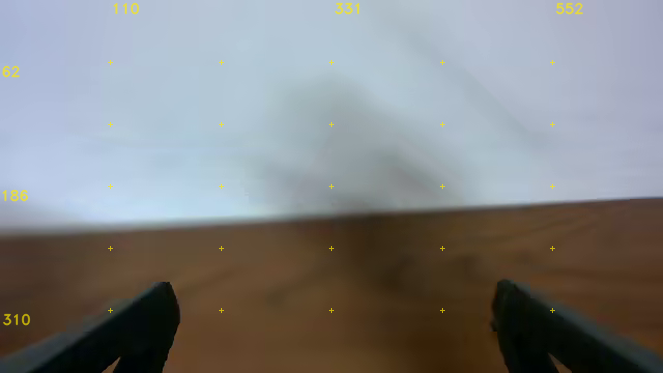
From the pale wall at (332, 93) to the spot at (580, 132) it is 26 centimetres.
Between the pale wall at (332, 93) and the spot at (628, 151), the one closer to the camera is the pale wall at (332, 93).
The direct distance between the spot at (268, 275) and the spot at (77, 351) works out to 34 centimetres.
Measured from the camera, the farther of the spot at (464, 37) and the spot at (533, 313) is the spot at (464, 37).
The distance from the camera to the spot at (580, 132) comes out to 34 centimetres.
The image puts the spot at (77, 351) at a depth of 6 centimetres.
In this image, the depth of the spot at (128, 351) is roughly 8 centimetres.
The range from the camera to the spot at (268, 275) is 39 centimetres.
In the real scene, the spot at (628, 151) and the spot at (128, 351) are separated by 48 centimetres, point to point.
